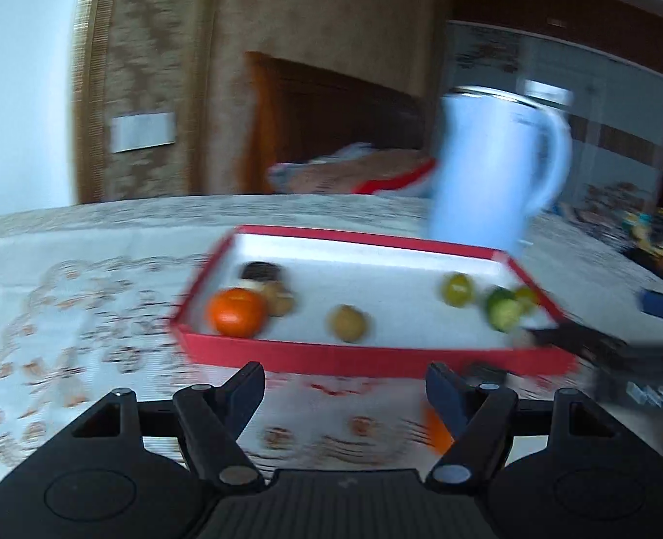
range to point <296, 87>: 1.25 meters
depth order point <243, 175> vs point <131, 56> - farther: point <243, 175>
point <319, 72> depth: 1.40 meters
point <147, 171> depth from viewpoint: 0.88 meters
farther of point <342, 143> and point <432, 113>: point <432, 113>
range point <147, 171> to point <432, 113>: 2.84 meters
